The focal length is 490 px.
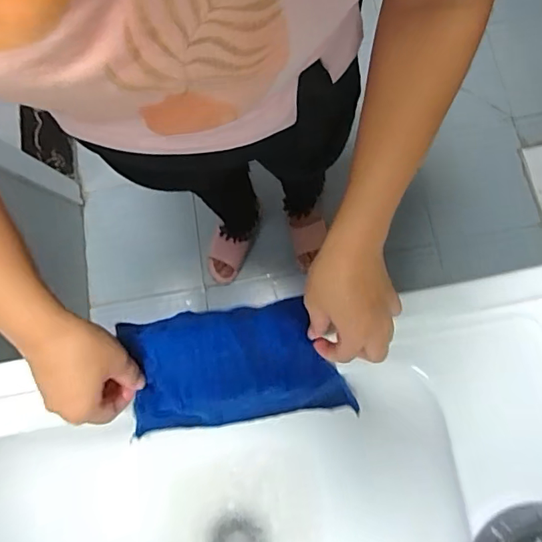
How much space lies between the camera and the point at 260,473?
0.642 meters

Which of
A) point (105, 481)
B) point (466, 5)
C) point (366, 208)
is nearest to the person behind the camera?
point (466, 5)

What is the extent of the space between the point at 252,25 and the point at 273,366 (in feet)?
1.184

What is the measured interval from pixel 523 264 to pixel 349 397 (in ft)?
3.159

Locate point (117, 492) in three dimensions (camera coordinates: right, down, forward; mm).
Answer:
(-168, 237, 628)

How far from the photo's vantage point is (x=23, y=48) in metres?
0.188

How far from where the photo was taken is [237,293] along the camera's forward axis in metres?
1.280

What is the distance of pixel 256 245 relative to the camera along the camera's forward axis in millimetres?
1276

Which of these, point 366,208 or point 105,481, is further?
point 105,481

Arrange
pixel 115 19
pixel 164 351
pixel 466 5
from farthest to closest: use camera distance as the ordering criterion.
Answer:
pixel 164 351, pixel 466 5, pixel 115 19

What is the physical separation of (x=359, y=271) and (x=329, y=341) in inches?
3.69

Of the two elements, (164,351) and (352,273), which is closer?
(352,273)

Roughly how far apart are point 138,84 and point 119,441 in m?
0.519

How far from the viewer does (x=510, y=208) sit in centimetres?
132.1

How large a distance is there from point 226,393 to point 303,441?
0.161 meters

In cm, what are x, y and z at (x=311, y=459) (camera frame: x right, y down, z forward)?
(5.1, 21.0, 62.6)

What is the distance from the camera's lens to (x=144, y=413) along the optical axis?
52.0 cm

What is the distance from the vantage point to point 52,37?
0.614 ft

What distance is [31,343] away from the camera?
1.269 ft

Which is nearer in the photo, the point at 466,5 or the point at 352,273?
the point at 466,5

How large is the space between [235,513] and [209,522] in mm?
31

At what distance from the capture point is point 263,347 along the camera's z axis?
0.487 meters

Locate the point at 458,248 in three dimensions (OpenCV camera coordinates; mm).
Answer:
(560, -78, 1425)
